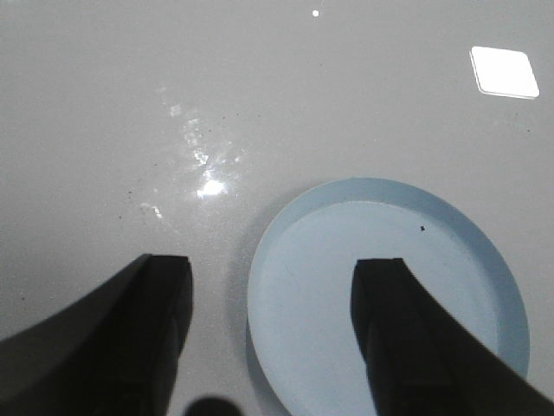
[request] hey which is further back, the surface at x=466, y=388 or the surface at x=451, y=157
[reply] the surface at x=451, y=157
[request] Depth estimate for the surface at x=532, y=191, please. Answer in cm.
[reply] around 35.7 centimeters
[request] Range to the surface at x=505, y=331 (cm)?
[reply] around 29.2 centimeters
